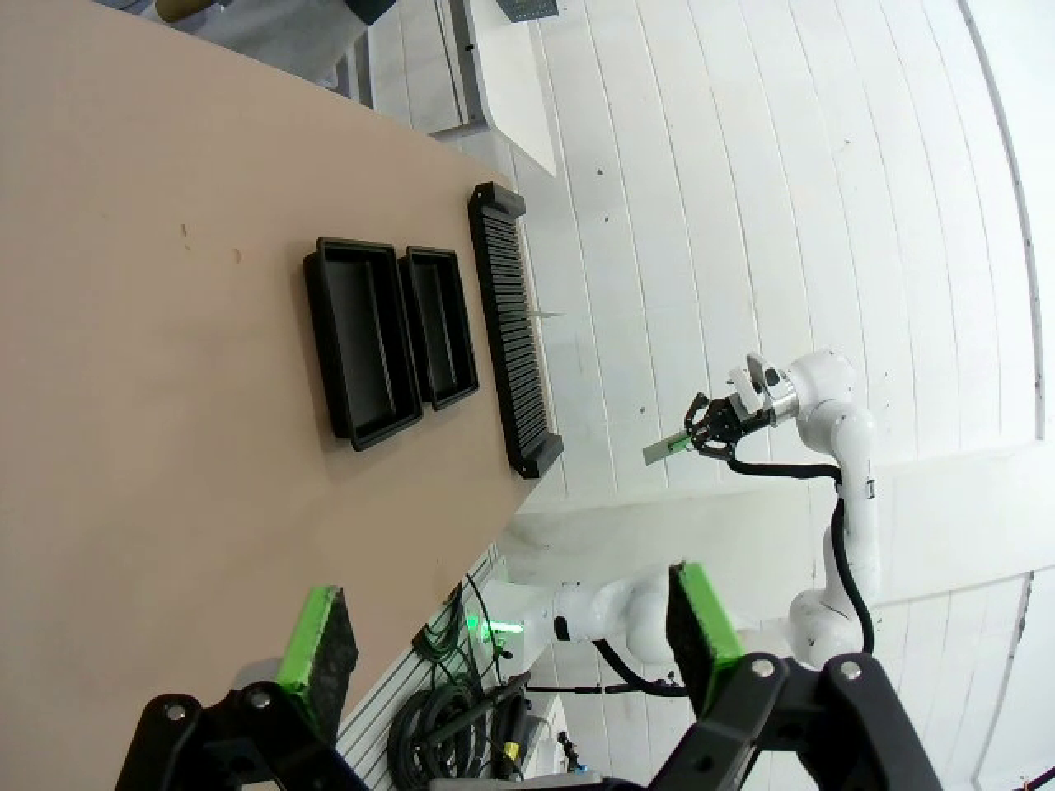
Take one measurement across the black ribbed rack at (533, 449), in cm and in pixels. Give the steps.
Real span ≈ 47.7 cm
Opposite edges: (492, 184), (538, 476)
Apparent span = √((538 − 492)² + (476 − 184)²) = 296 px
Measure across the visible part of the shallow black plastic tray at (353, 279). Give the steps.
Real span ≈ 19.1 cm
Opposite edges: (345, 241), (380, 441)
Apparent span = √((380 − 345)² + (441 − 241)²) = 203 px
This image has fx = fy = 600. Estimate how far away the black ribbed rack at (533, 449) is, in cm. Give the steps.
Depth = focal length × real span / apparent span = 600 × 47.7 / 296 = 96.7 cm
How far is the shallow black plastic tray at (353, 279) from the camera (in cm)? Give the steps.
Depth = focal length × real span / apparent span = 600 × 19.1 / 203 = 56.5 cm
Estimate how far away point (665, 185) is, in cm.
196.2
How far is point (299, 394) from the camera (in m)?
0.48
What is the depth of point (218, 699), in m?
0.34
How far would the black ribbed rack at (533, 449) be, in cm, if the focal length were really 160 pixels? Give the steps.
Depth = focal length × real span / apparent span = 160 × 47.7 / 296 = 25.8 cm
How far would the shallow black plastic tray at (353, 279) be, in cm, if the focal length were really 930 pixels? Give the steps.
Depth = focal length × real span / apparent span = 930 × 19.1 / 203 = 87.5 cm
